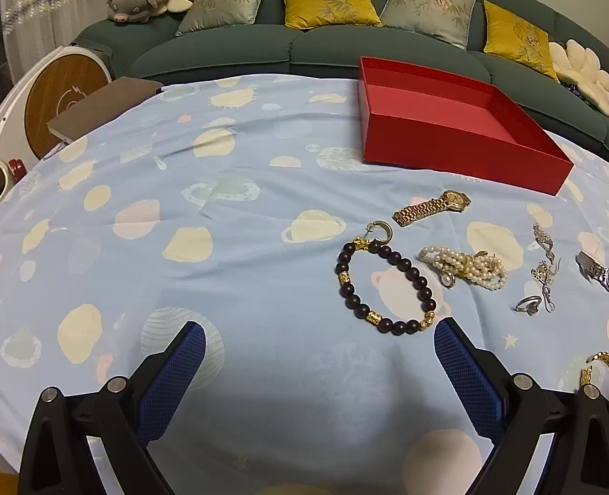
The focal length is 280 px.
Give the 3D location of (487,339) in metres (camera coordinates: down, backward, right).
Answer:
(0.056, -0.139, 0.109)

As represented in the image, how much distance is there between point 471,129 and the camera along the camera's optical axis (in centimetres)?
31.2

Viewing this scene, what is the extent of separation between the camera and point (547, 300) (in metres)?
0.150

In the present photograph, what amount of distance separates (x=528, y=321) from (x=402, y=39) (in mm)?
1050

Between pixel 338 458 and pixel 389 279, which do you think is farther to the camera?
pixel 389 279

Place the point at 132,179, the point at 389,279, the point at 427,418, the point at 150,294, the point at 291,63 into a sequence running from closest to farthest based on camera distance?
1. the point at 427,418
2. the point at 150,294
3. the point at 389,279
4. the point at 132,179
5. the point at 291,63

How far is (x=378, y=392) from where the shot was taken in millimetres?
126

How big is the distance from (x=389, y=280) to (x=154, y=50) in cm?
129.1

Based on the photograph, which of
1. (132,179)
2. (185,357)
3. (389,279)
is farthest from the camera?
(132,179)

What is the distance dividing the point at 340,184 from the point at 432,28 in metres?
1.219

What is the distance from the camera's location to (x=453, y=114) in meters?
0.338

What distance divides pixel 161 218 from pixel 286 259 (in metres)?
0.110

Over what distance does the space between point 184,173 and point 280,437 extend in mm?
227

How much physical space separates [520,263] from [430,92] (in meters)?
0.335

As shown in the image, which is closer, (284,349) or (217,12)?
(284,349)

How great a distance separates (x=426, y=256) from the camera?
175 millimetres

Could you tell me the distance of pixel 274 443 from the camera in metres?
0.110

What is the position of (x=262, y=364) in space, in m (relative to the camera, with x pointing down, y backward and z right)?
(0.060, -0.136, -0.022)

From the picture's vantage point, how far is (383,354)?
0.456 ft

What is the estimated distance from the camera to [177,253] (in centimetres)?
16.5

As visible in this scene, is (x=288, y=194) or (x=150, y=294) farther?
(x=288, y=194)

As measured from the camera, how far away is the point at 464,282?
166 millimetres

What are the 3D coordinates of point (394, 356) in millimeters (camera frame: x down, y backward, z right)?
(58, -138, 47)
